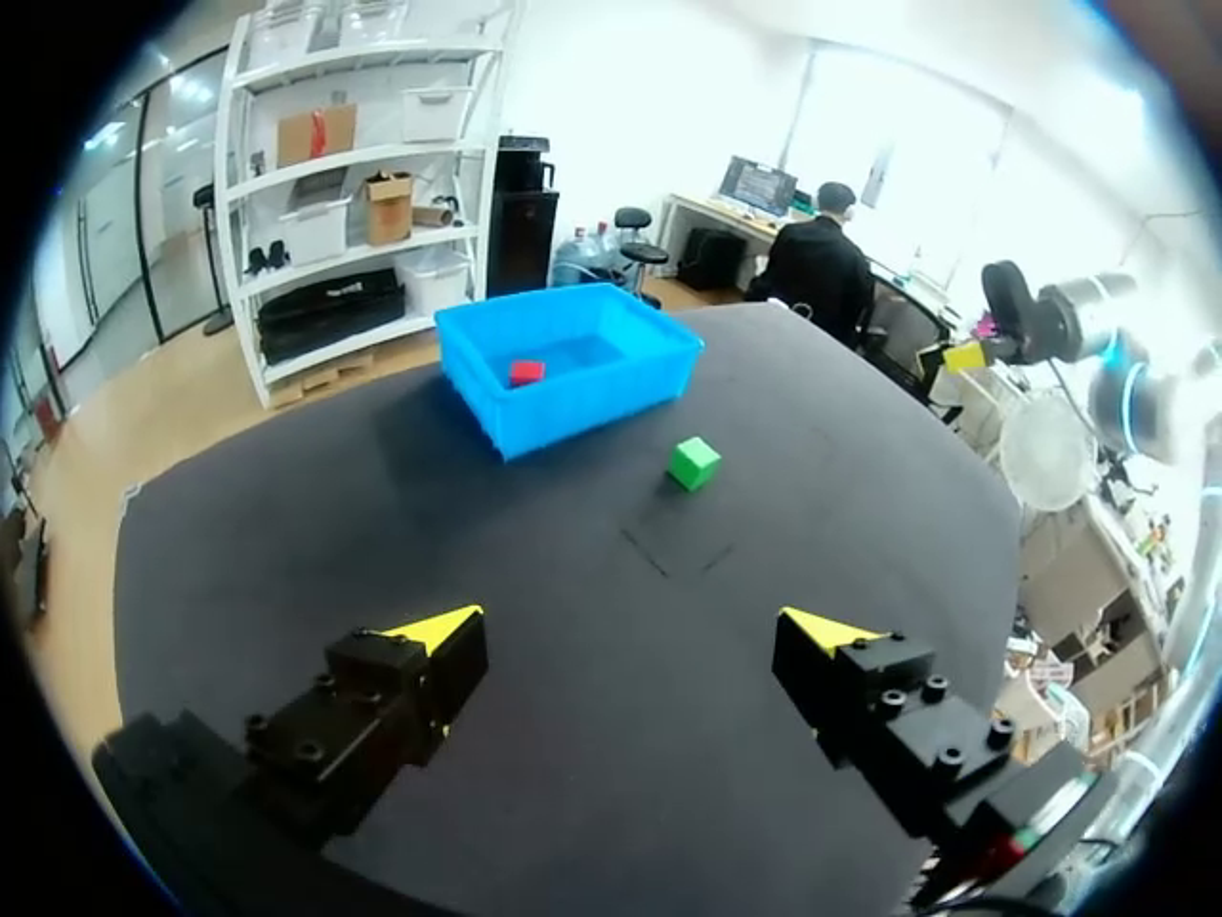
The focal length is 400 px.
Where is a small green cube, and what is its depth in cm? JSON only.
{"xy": [694, 463], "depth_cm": 32.8}
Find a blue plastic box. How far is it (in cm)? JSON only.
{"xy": [634, 377], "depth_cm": 36.2}
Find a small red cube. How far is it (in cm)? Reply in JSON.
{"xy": [527, 371], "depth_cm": 36.1}
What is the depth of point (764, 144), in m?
2.37
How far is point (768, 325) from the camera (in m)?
0.68
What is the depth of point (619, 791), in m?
0.17
